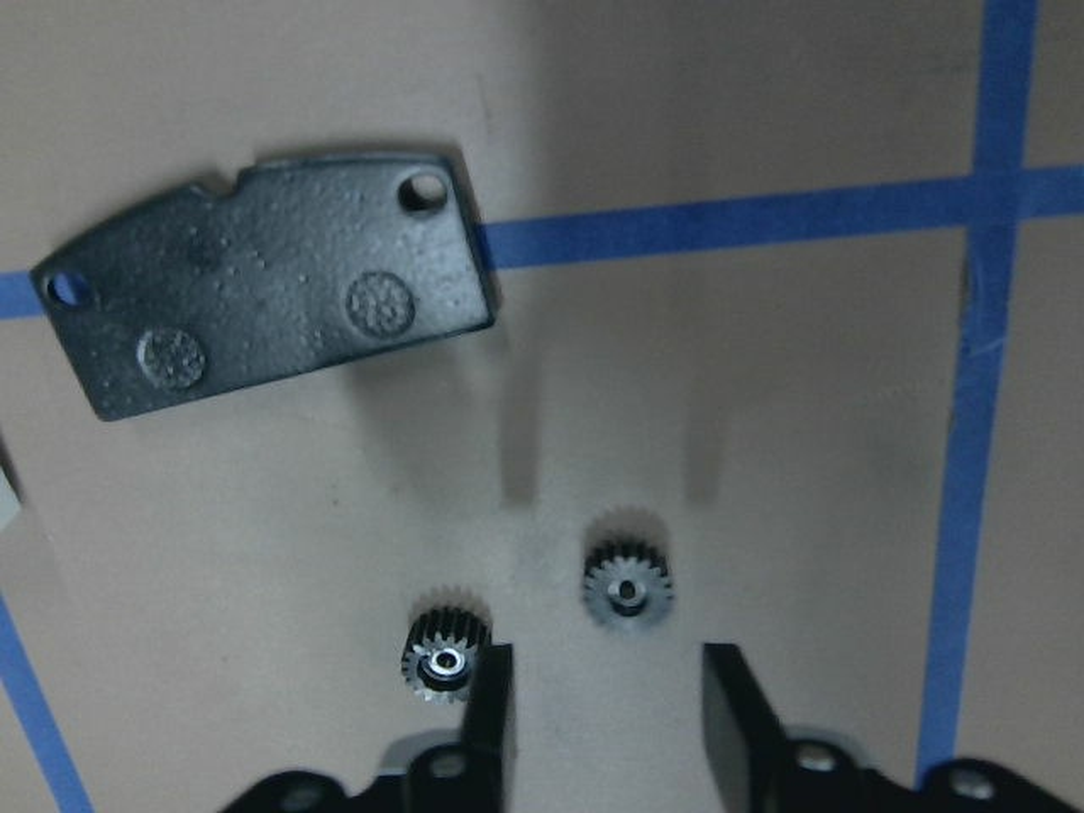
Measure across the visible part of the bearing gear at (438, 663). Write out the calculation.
Physical span ≈ 2.4 cm
Edges: (425, 700), (460, 608)
Span in pixels = √((460 − 425)² + (700 − 608)²) = 98 px
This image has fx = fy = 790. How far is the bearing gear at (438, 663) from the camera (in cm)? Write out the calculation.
Depth = focal length × physical span / span in pixels = 790 × 2.4 / 98 = 19.3 cm
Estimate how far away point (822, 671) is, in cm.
20.3
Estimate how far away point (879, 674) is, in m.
0.203
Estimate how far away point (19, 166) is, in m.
0.158
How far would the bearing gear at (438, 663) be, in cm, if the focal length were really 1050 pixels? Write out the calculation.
Depth = focal length × physical span / span in pixels = 1050 × 2.4 / 98 = 25.7 cm
